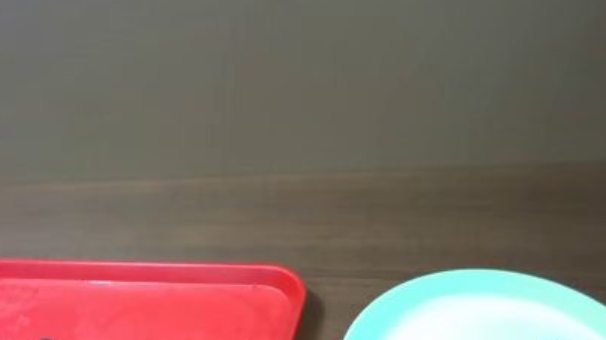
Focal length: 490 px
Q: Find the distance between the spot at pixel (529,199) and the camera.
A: About 0.516 metres.
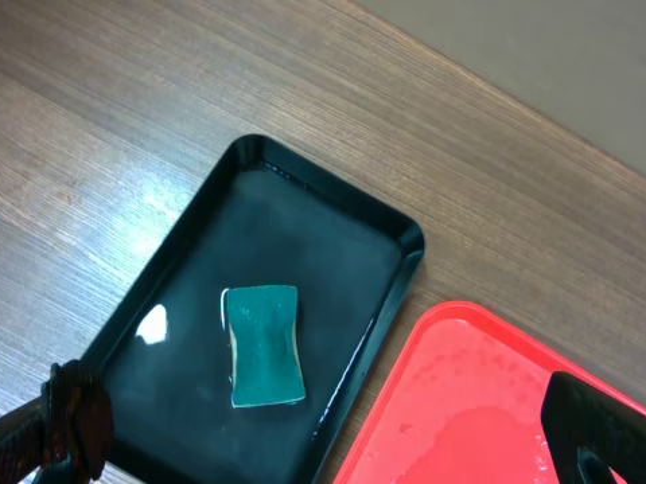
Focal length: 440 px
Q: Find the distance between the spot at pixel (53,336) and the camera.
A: About 0.344 metres.
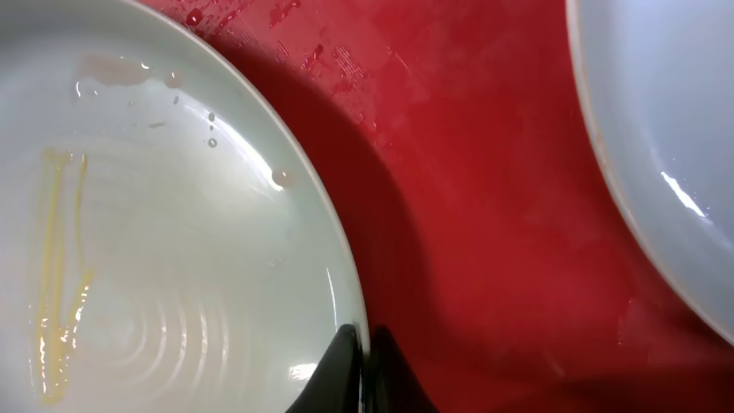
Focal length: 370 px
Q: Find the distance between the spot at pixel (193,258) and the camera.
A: About 0.113 metres.
